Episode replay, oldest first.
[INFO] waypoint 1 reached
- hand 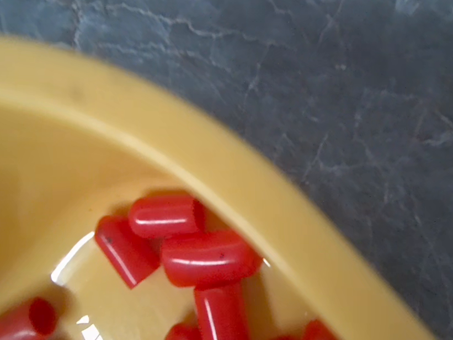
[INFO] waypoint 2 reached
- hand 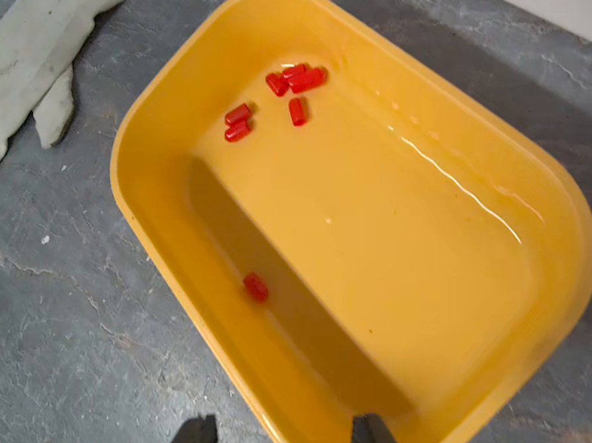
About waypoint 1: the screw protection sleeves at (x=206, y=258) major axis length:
2.2 cm
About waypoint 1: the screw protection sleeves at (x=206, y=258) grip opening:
1.2 cm
